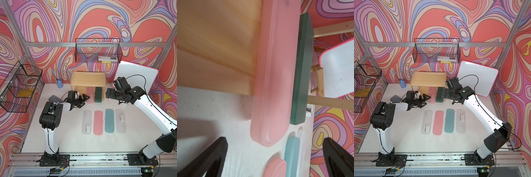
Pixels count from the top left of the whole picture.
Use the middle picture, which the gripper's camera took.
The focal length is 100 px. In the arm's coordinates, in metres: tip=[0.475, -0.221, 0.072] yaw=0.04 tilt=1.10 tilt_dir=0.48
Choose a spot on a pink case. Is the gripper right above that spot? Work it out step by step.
Pink case: at (272, 92)
Spot straight below the gripper: (236, 128)
Error right in the image ≈ 0.017 m
Error up in the image ≈ 0.043 m
Image right, in the arm's axes = (cos(yaw), sin(yaw)) = (cos(0.04), sin(0.04)) = (0.999, 0.040)
Image up, in the arm's axes = (-sin(yaw), cos(yaw)) = (-0.040, 0.999)
Move = error right · image right + error up · image up = 0.017 · (0.999, 0.040) + 0.043 · (-0.040, 0.999) = (0.015, 0.044) m
New position = tip + move = (0.475, -0.221) + (0.015, 0.044) = (0.490, -0.177) m
Distance to move = √(0.015² + 0.044²) = 0.046 m
Lined up (within 0.02 m)? 0.046 ≥ 0.02, so no
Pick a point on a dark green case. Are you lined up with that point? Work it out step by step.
Dark green case: at (301, 69)
Spot straight below the gripper: (236, 128)
Error right in the image ≈ 0.099 m
Error up in the image ≈ 0.074 m
Image right, in the arm's axes = (cos(yaw), sin(yaw)) = (cos(0.04), sin(0.04)) = (0.999, 0.040)
Image up, in the arm's axes = (-sin(yaw), cos(yaw)) = (-0.040, 0.999)
Move = error right · image right + error up · image up = 0.099 · (0.999, 0.040) + 0.074 · (-0.040, 0.999) = (0.096, 0.078) m
New position = tip + move = (0.475, -0.221) + (0.096, 0.078) = (0.571, -0.143) m
Distance to move = √(0.096² + 0.078²) = 0.124 m
Lined up (within 0.02 m)? 0.124 ≥ 0.02, so no
